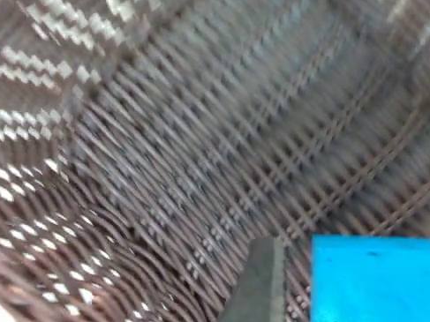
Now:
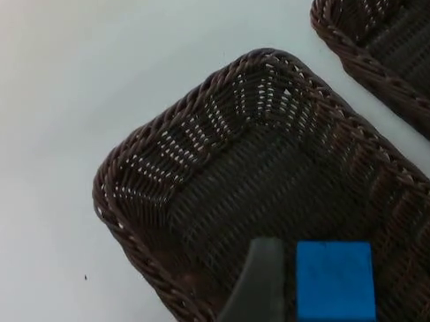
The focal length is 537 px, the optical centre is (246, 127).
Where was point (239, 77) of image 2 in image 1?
out of view
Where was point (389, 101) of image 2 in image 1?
out of view
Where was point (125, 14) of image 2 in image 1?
out of view
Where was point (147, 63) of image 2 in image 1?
out of view
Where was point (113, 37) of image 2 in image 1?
out of view
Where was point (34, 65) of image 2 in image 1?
out of view
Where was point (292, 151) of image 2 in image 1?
[313, 12]
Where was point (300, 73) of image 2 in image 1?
out of view
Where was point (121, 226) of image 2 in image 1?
out of view
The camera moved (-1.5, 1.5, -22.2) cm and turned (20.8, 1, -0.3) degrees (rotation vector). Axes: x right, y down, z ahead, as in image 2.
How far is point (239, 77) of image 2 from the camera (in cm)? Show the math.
Match in image 1: out of view, so can't triangulate
Depth: about 43.0 cm
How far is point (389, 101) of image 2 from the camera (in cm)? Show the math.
Match in image 1: out of view, so can't triangulate
Depth: about 45.7 cm
